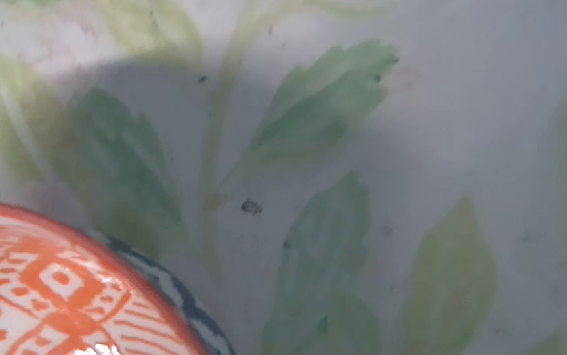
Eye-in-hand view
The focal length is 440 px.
What's the camera's distance to the spot at pixel (209, 50)?
[1] 12.4 cm
[2] 17.8 cm
[3] 8.6 cm
[4] 25.7 cm
1
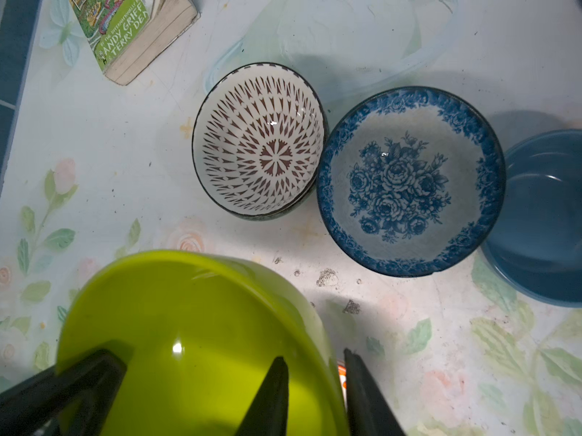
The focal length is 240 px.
What's the camera's distance to the spot at pixel (525, 202)?
[1] 75.6 cm
[2] 38.1 cm
[3] 9.7 cm
[4] 19.2 cm
4
